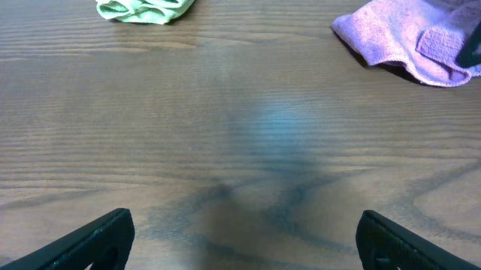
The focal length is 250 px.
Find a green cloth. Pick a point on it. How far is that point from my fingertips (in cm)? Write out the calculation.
Where the fingertips would meet: pixel (239, 221), depth ≈ 9.5 cm
Green cloth: pixel (147, 11), depth ≈ 31.8 cm
Ahead = object depth - fingertip depth = 31.8 - 9.5 = 22.3 cm
Right of the fingertips ≈ -12.3 cm
Down from the fingertips ≈ -19.6 cm
Straight-line distance = √(ahead² + right² + down²) = √(22.3² + (-12.3)² + (-19.6)²) = 32.1 cm
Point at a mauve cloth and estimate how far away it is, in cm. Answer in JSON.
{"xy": [409, 33], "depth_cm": 30.0}
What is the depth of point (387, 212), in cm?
20.9
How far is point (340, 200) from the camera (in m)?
0.215
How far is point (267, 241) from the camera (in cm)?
20.1
